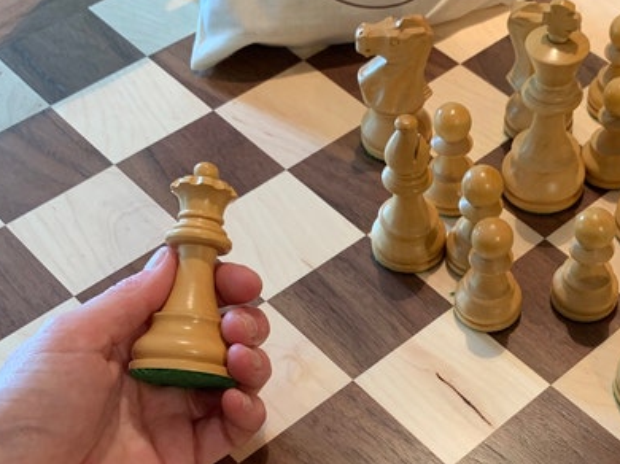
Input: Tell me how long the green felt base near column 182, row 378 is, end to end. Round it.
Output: around 4 centimeters
